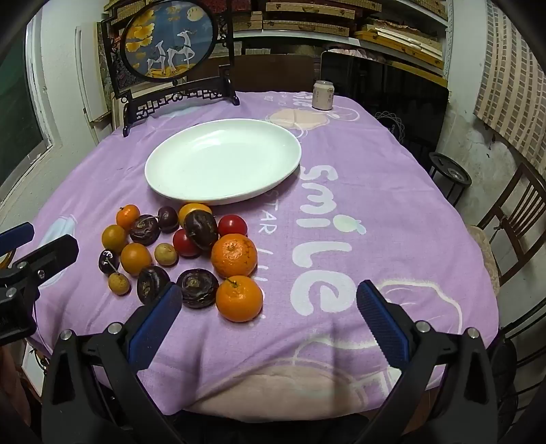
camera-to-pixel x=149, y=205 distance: 11 in
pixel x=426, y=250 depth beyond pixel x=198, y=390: 4 in
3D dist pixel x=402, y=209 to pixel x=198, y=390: 13 in
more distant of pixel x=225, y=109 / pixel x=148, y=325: pixel x=225, y=109
